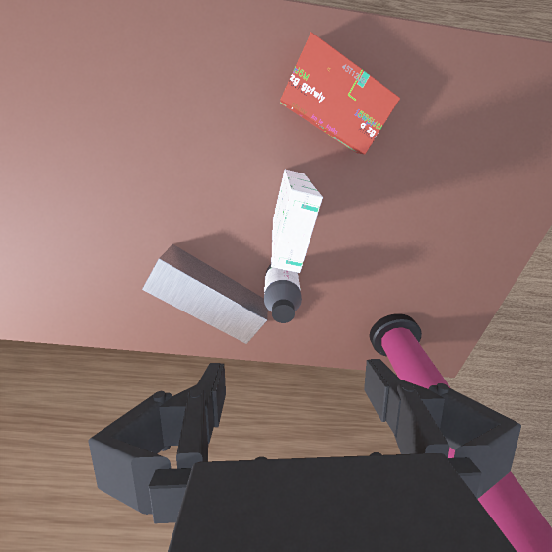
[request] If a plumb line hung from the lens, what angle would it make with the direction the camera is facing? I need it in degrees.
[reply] 28
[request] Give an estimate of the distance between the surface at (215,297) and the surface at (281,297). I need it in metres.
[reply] 0.108
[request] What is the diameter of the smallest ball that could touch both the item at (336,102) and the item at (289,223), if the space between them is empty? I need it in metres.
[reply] 0.056
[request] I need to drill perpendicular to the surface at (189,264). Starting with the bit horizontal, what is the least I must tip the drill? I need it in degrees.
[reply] 0
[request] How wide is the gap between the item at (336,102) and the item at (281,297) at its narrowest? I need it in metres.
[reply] 0.184
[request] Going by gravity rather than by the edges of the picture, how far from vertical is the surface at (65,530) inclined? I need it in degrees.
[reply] 0
